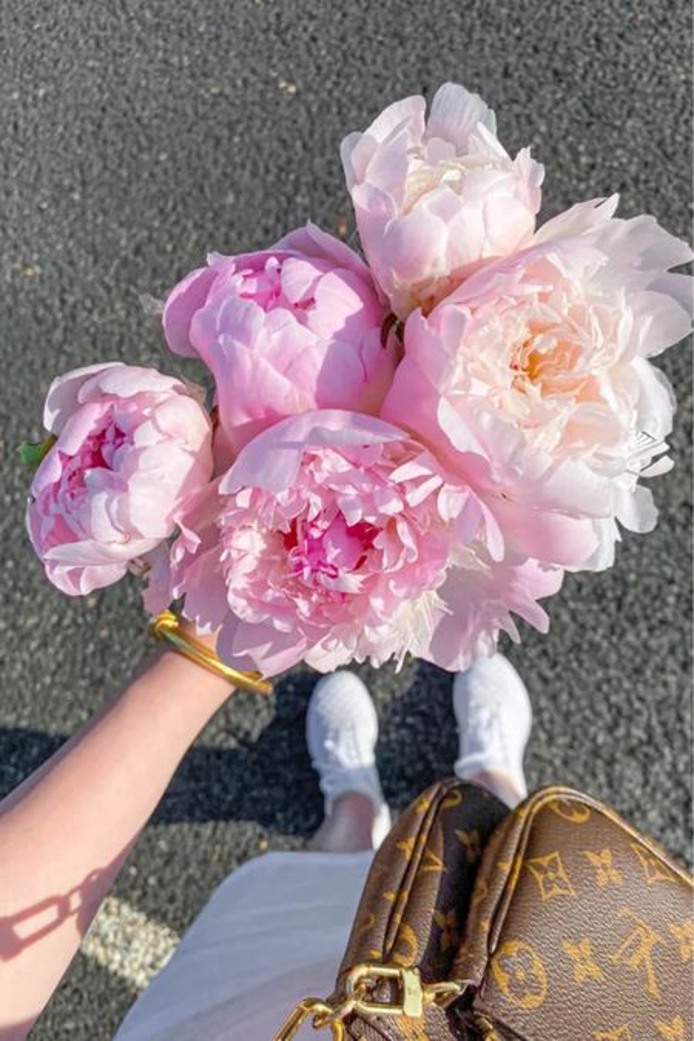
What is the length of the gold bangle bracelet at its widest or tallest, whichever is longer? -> Approx. 7.1 cm.
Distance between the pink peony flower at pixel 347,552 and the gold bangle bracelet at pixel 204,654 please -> Approx. 23.2 cm.
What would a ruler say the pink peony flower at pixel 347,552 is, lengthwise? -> Approx. 13.3 cm.
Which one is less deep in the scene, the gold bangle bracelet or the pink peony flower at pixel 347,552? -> The pink peony flower.
